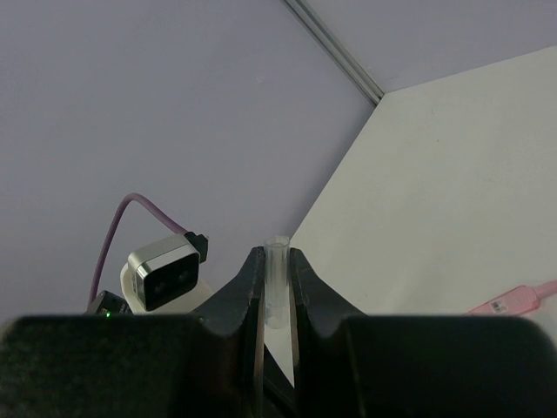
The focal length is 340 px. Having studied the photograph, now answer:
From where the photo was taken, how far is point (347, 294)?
56.6 centimetres

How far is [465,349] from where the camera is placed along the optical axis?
0.032 metres

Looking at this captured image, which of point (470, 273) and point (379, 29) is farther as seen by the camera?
point (379, 29)

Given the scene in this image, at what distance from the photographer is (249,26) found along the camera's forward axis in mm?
742

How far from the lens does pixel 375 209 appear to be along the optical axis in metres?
0.645

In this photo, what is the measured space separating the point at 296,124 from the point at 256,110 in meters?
0.107

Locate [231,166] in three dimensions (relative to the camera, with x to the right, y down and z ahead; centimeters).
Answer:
(-11.1, -10.2, 75.9)

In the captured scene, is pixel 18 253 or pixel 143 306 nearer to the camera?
pixel 143 306

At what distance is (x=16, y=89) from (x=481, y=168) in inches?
30.44

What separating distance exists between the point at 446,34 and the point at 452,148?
0.778ft

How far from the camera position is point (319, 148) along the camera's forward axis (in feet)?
2.812

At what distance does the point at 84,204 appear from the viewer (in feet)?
2.094

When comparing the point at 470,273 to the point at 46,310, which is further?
the point at 46,310

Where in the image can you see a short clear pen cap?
(277, 277)

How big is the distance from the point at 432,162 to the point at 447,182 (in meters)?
0.068

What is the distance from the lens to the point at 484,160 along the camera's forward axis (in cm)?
51.8

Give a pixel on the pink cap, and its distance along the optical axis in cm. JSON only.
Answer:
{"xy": [513, 300], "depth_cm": 36.0}

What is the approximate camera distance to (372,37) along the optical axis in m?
0.753

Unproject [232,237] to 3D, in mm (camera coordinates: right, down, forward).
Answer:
(-112, 56, 779)
